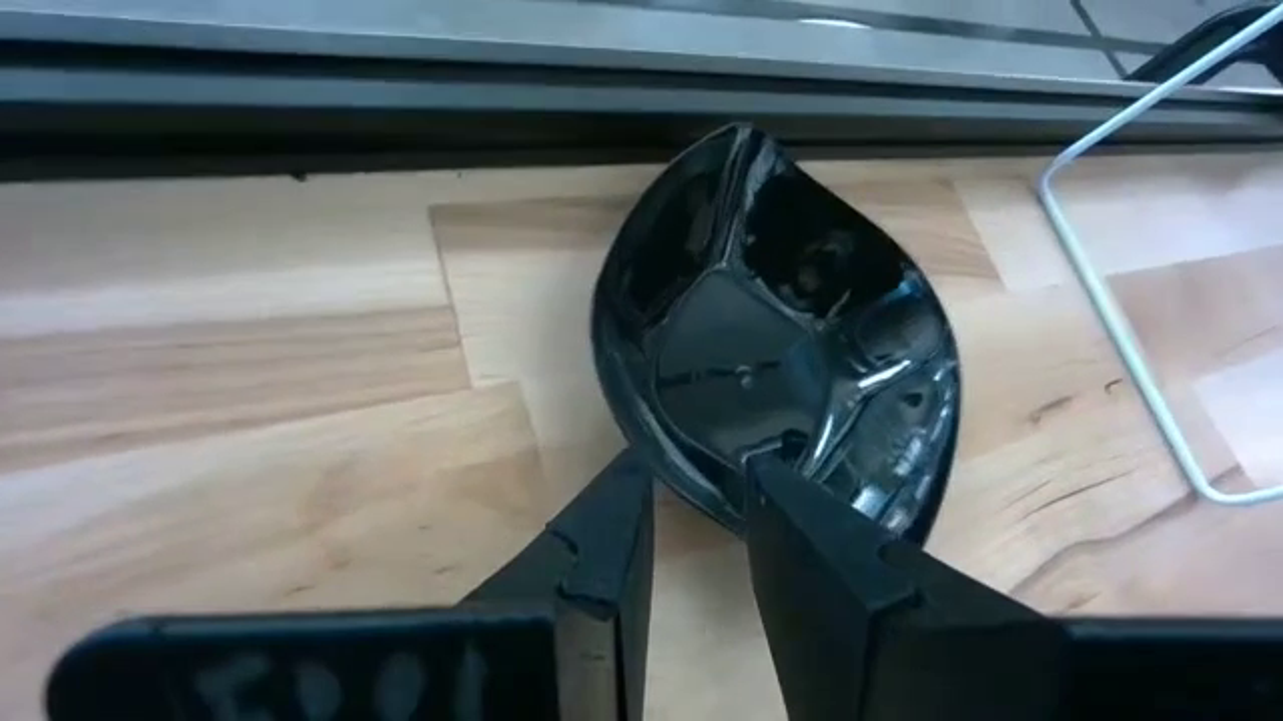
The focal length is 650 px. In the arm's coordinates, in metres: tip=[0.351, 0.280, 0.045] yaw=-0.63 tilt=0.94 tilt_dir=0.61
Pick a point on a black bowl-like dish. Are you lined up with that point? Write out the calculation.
Black bowl-like dish: at (776, 349)
Going straight down, the gripper lands at: (679, 497)
Error right in the image ~ 0.027 m
Error up in the image ~ 0.038 m
Image right, in the arm's axes = (cos(yaw), sin(yaw)) = (cos(-0.63), sin(-0.63)) = (0.808, -0.589)
Image up, in the arm's axes = (-sin(yaw), cos(yaw)) = (0.589, 0.808)
Move = error right * image right + error up * image up = 0.027 * (0.808, -0.589) + 0.038 * (0.589, 0.808) = (0.044, 0.015) m
New position = tip + move = (0.351, 0.280) + (0.044, 0.015) = (0.395, 0.295) m
Length of the move = sqrt(0.044**2 + 0.015**2) = 0.046 m
Lined up (within 0.02 m)? 0.046 >= 0.02, so no
